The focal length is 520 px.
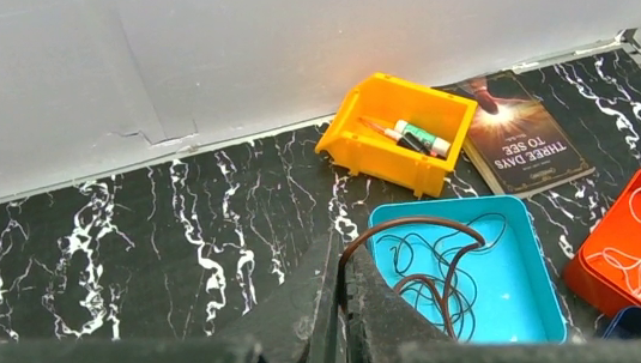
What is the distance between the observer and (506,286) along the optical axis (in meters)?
0.585

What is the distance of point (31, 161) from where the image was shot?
0.688m

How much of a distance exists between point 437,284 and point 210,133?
0.373 m

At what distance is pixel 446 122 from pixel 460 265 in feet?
0.644

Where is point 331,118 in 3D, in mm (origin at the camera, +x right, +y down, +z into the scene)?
(17, -92, 757)

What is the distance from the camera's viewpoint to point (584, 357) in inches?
1.26

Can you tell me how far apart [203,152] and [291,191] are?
14.2 centimetres

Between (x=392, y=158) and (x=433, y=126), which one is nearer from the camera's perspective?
(x=392, y=158)

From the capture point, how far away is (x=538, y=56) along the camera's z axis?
81.0 cm

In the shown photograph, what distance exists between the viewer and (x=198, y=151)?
28.67 inches

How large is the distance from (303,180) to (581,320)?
1.228 ft

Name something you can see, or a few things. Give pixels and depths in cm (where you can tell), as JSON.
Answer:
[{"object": "teal tray", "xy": [527, 295], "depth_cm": 57.6}, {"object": "reddish-brown cord", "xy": [413, 223]}, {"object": "red tray", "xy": [635, 301], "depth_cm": 51.4}]

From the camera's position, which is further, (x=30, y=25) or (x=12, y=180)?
(x=12, y=180)

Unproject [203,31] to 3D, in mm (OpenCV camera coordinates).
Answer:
(-136, -176, 618)

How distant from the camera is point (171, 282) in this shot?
0.614m

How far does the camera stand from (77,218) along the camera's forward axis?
672 millimetres

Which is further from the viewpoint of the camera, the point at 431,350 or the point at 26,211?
the point at 26,211

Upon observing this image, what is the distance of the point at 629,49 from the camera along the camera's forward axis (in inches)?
32.53
